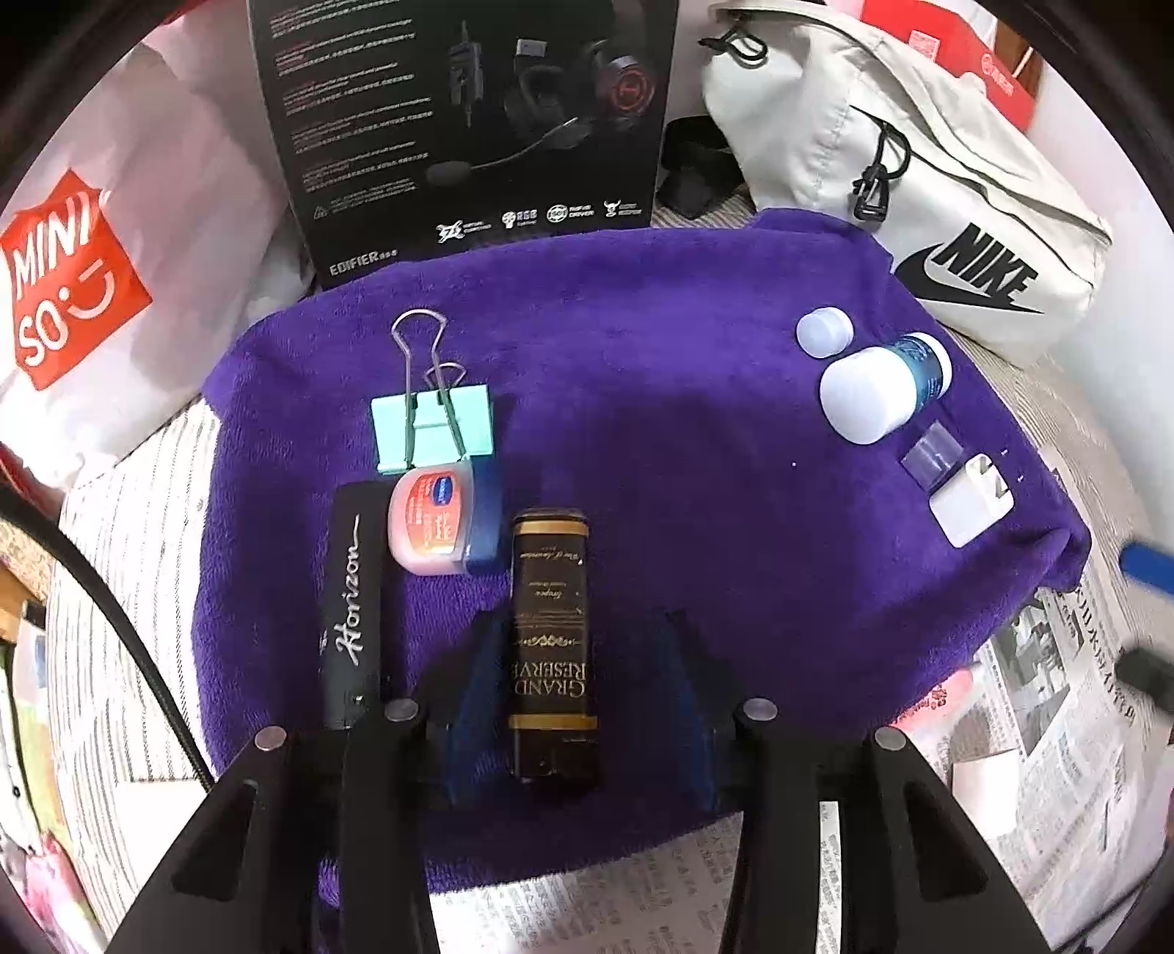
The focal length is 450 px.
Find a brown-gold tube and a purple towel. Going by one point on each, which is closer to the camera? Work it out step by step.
Brown-gold tube: at (552, 707), depth ≈ 10.7 cm
Purple towel: at (654, 389), depth ≈ 17.1 cm
Depths: 10.7 < 17.1
Closer: brown-gold tube
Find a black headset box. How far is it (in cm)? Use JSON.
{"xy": [536, 153], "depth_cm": 18.4}
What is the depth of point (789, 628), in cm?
12.8
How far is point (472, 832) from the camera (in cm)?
9.5
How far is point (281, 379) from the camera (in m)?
0.14
